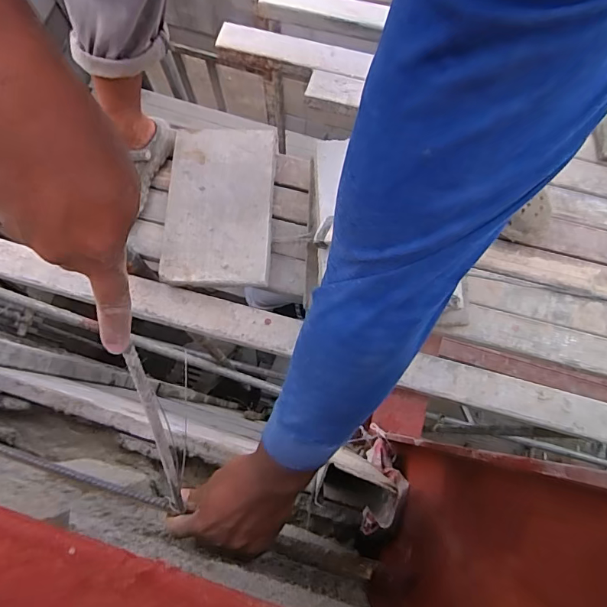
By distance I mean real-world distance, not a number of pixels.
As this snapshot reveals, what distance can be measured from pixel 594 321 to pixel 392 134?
857 mm

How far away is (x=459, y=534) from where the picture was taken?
0.42 metres

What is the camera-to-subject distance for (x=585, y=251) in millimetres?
908

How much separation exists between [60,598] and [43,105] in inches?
8.36

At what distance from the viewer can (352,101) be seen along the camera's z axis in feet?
3.38

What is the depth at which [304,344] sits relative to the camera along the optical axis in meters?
0.34

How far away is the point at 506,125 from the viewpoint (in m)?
0.18

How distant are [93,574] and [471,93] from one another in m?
0.24

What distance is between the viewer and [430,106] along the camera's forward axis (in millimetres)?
185

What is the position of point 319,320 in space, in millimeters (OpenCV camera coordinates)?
(11, 13, 314)

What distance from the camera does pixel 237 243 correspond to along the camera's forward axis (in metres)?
0.86

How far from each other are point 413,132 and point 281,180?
79.5cm

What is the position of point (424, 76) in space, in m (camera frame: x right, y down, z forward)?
(0.051, -0.096, 0.181)

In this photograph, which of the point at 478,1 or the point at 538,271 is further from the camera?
the point at 538,271

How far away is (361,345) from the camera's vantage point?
280 millimetres

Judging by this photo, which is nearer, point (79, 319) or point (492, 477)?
point (492, 477)

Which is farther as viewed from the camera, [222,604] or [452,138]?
[452,138]

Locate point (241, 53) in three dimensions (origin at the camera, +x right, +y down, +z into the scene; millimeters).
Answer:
(-156, -627, 1081)

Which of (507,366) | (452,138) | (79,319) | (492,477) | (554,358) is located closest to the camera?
(452,138)

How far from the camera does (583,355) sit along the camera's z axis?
0.83 meters

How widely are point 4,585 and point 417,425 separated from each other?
803mm

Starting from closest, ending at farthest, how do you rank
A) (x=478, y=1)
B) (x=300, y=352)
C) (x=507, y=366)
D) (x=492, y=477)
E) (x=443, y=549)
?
1. (x=478, y=1)
2. (x=300, y=352)
3. (x=492, y=477)
4. (x=443, y=549)
5. (x=507, y=366)

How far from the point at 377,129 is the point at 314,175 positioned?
0.67 m
